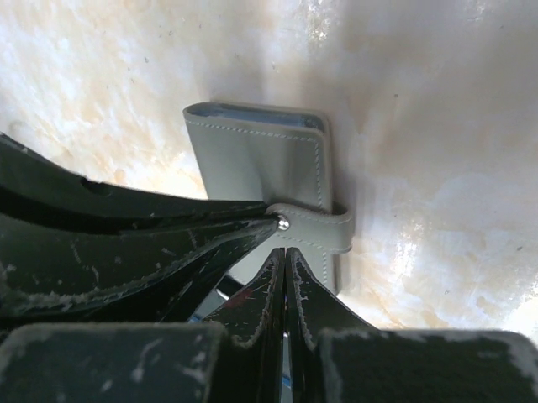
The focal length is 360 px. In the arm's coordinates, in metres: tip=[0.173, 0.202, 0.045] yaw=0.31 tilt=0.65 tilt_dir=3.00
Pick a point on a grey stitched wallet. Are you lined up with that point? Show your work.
Grey stitched wallet: at (262, 147)
Spot straight below the gripper: (312, 229)
Error right in the image ≈ -0.024 m
Error up in the image ≈ 0.034 m
Image right, in the arm's axes = (cos(yaw), sin(yaw)) = (cos(0.31), sin(0.31)) = (0.952, 0.305)
Image up, in the arm's axes = (-sin(yaw), cos(yaw)) = (-0.305, 0.952)
Move = error right × image right + error up × image up = -0.024 × (0.952, 0.305) + 0.034 × (-0.305, 0.952) = (-0.033, 0.025) m
Target = tip + move = (0.173, 0.202) + (-0.033, 0.025) = (0.140, 0.227) m
Distance to move = √((-0.033)² + 0.025²) = 0.041 m
Lined up (within 0.02 m)? 0.041 ≥ 0.02, so no
